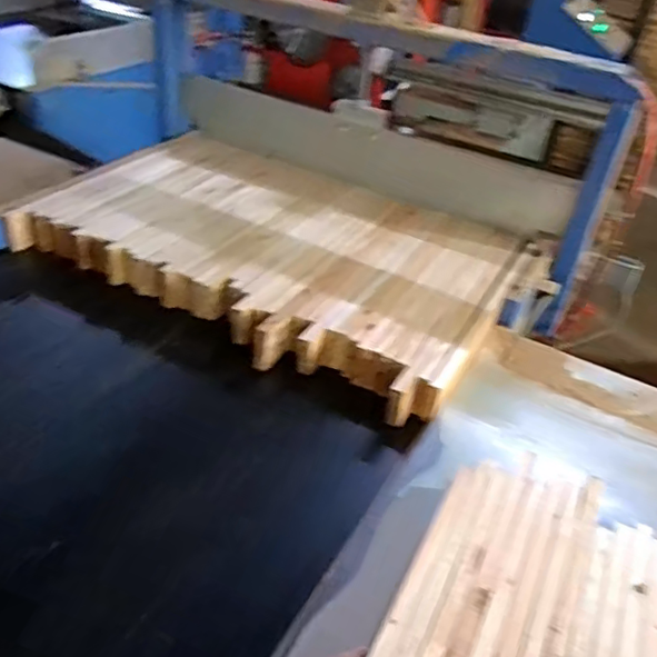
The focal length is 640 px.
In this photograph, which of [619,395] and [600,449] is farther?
[619,395]

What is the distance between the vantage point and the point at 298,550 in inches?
26.70

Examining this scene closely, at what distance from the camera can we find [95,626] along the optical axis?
24.29 inches

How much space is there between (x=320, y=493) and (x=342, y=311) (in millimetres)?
292

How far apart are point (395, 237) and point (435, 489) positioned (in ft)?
1.772

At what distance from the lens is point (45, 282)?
1060 millimetres

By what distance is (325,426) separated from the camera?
88.2cm

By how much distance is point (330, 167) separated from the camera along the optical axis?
4.423 ft

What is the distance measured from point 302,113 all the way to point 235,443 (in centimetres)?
76.0

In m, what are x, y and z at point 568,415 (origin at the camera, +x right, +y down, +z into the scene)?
(0.337, 0.122, 0.902)

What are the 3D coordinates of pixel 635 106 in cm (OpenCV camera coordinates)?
(47.7, -34.5, 100.3)

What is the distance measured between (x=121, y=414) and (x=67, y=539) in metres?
0.200

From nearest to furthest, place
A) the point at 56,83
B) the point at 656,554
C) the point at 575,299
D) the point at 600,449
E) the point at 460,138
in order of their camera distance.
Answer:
1. the point at 656,554
2. the point at 600,449
3. the point at 575,299
4. the point at 56,83
5. the point at 460,138

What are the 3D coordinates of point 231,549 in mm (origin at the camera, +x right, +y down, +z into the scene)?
(-100, 230, 667)

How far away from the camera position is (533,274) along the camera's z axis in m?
1.142

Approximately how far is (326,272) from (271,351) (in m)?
0.191

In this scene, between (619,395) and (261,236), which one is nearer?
(619,395)

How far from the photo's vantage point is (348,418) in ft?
2.936

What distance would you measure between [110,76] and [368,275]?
1434 mm

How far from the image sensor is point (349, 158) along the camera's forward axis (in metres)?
1.297

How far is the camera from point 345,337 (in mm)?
921

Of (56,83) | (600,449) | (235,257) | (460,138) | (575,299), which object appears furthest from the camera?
(460,138)
